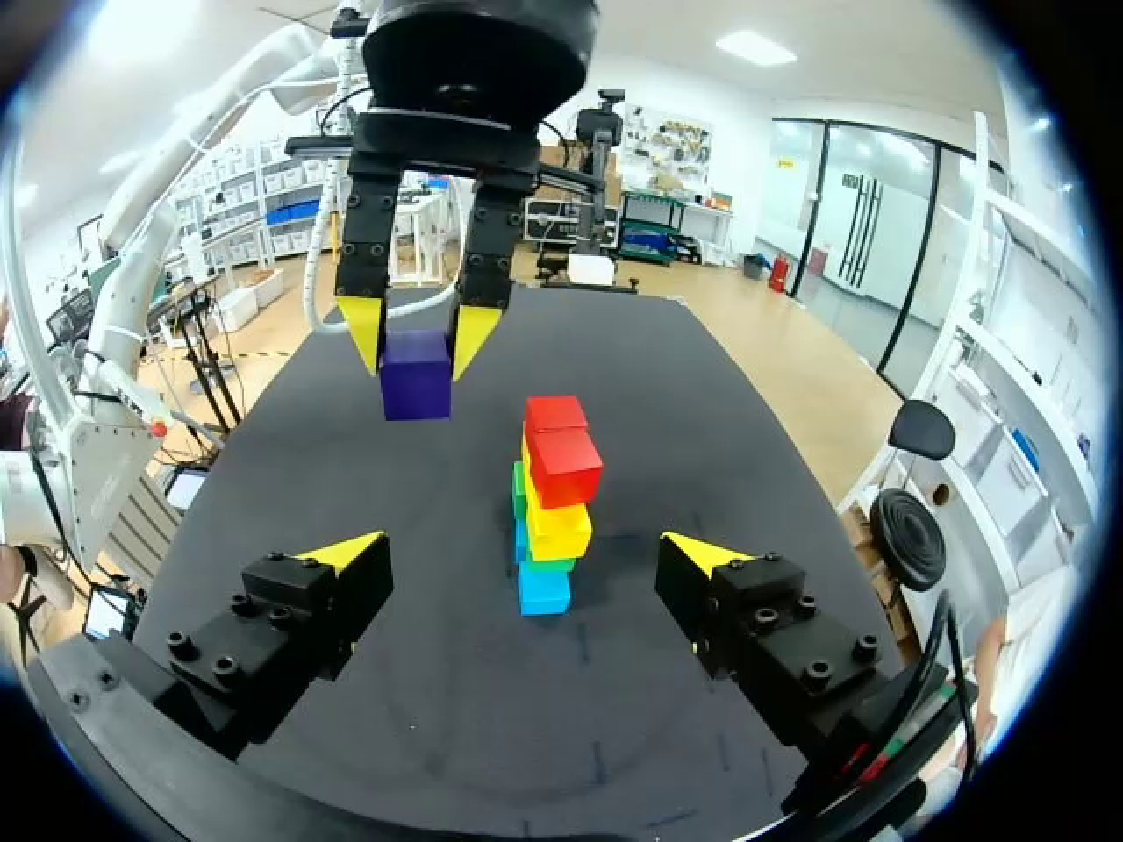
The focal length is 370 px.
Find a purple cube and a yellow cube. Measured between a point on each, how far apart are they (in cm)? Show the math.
Purple cube: pixel (414, 376), depth ~ 15.5 cm
Yellow cube: pixel (558, 530), depth ~ 19.2 cm
Difference in the image plane ~ 10.2 cm
Depth difference = 19.2 - 15.5 = 3.7 cm
Total distance = sqrt(difference in the image plane**2 + depth difference**2) = sqrt(10.2**2 + 3.7**2) = 10.9 cm
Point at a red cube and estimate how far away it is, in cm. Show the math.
Position in the image: (567, 465)
Opposite edges: (562, 430), (571, 505)
Span in pixels = sqrt((571 - 562)**2 + (505 - 430)**2) = 76 px
Real span ~ 4.1 cm
Depth = focal length * real span / span in pixels = 370 * 4.1 / 76 = 20.0 cm
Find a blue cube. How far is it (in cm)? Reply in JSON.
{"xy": [544, 592], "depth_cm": 21.5}
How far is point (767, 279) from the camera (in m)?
3.89
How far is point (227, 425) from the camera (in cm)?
122.5
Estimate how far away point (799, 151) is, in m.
2.82
